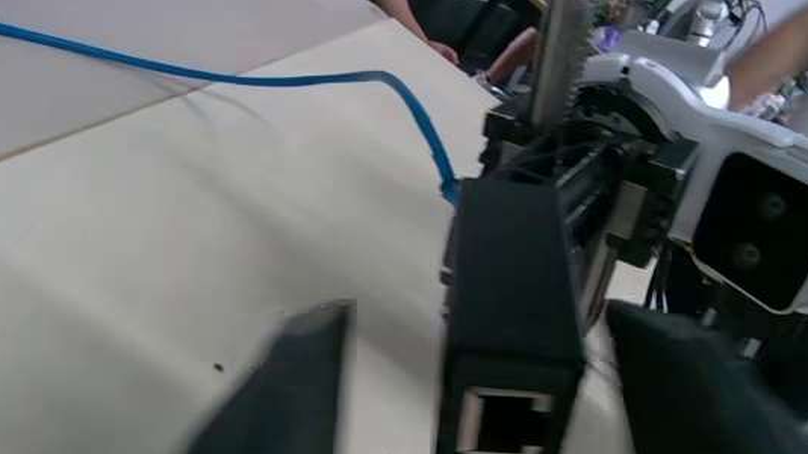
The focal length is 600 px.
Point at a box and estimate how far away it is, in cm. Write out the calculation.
Location: (507, 365)
Edge pixels: (442, 372), (578, 382)
Size in pixels = √((578 - 442)² + (382 - 372)²) = 136 px
Physical size ≈ 1.8 cm
Depth = focal length · physical size / size in pixels = 600 · 1.8 / 136 = 7.9 cm
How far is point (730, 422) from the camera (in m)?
0.07
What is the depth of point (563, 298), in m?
0.09
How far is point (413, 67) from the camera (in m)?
0.61
